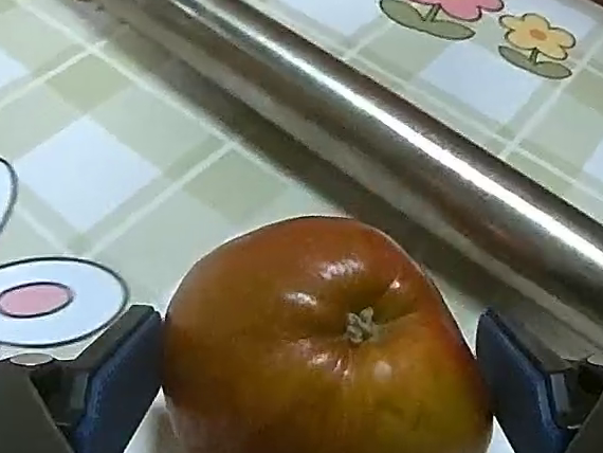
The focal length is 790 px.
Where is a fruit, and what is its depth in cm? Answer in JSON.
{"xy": [325, 394], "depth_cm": 11.4}
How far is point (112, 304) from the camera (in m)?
0.19
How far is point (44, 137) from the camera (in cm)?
23.2
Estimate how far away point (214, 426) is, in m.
0.12
